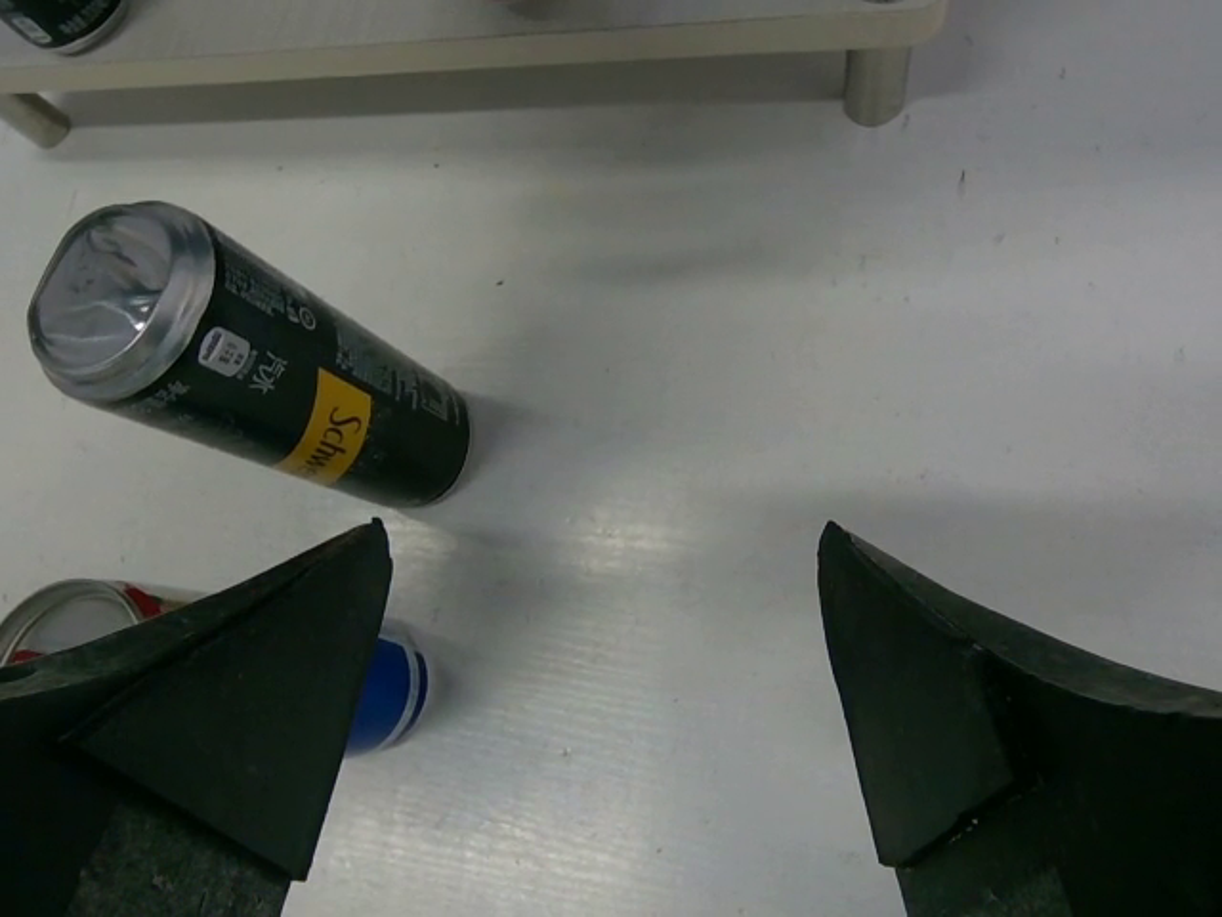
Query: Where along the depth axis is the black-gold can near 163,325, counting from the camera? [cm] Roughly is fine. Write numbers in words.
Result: eighteen centimetres
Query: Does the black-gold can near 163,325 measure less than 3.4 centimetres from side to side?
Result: nope
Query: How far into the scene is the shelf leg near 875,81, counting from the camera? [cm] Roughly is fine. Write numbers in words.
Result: twenty-nine centimetres
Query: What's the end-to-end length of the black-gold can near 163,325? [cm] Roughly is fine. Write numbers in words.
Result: fourteen centimetres
